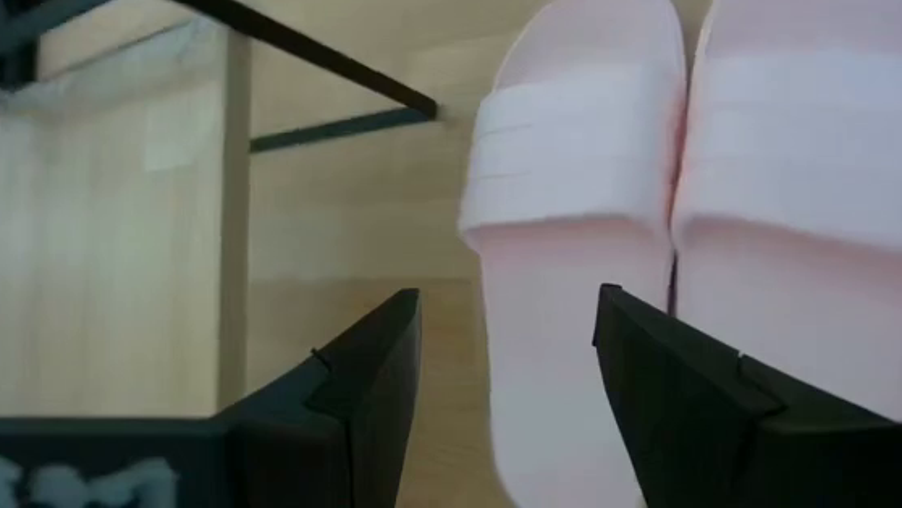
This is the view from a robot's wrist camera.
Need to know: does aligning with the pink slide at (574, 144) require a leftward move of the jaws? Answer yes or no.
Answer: no
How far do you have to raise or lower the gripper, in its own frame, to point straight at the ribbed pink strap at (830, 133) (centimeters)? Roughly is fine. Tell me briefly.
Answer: Around 2 centimetres up, I think.
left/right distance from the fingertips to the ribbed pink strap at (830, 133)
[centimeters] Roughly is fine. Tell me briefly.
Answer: Approximately 11 centimetres to the right.
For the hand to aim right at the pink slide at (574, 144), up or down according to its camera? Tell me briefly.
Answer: Move up in the image.
